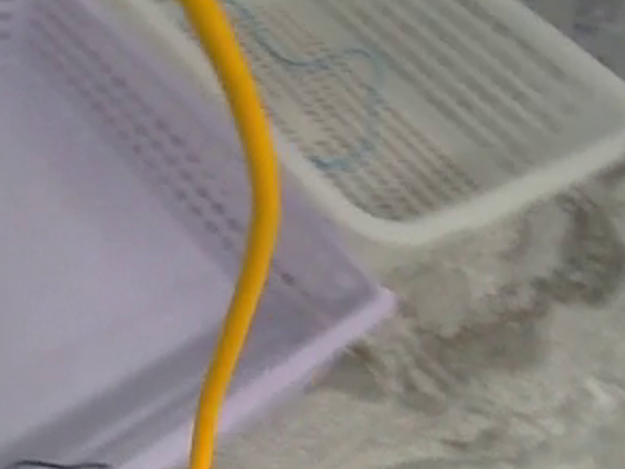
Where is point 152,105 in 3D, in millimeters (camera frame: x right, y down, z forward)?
(-94, -76, 483)

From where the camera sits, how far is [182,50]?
45.2cm

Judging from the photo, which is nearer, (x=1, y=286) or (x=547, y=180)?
(x=1, y=286)

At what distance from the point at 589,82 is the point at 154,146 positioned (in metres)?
0.284

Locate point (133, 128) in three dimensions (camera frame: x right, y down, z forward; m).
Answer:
(-0.110, -0.065, 0.506)

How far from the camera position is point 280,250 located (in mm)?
450

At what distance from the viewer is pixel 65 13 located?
1.679ft

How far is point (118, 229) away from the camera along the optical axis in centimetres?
48.6

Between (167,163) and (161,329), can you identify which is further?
(167,163)

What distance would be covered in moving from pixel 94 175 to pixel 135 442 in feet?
0.593

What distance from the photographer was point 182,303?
1.528ft

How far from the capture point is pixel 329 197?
408mm

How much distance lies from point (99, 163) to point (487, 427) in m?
0.276

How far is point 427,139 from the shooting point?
636mm

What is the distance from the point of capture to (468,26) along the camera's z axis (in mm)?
618

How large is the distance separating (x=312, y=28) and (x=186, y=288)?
0.304 metres

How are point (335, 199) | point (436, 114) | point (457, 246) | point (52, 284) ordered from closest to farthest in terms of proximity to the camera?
point (335, 199)
point (52, 284)
point (457, 246)
point (436, 114)

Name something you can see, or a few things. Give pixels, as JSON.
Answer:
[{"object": "yellow cable", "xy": [242, 126]}]
